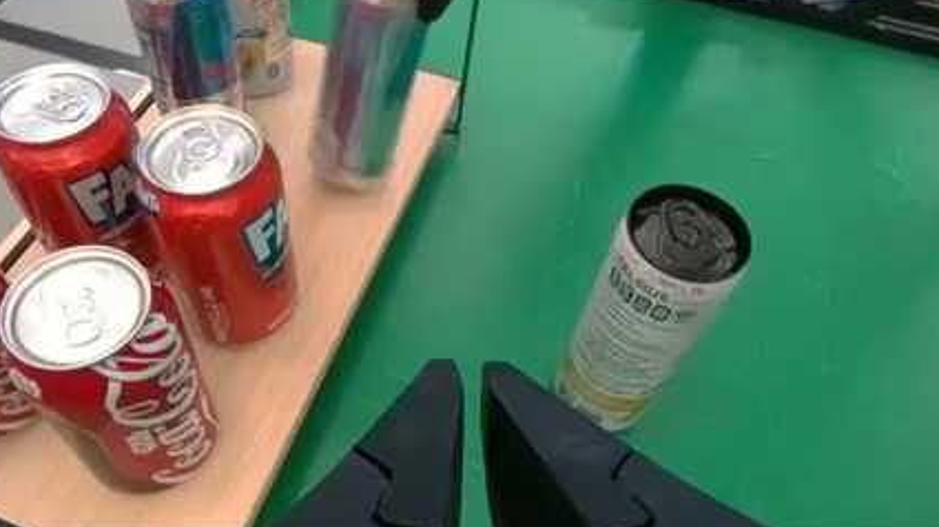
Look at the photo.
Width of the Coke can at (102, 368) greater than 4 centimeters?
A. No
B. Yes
B
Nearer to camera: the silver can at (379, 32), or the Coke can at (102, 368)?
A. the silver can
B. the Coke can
B
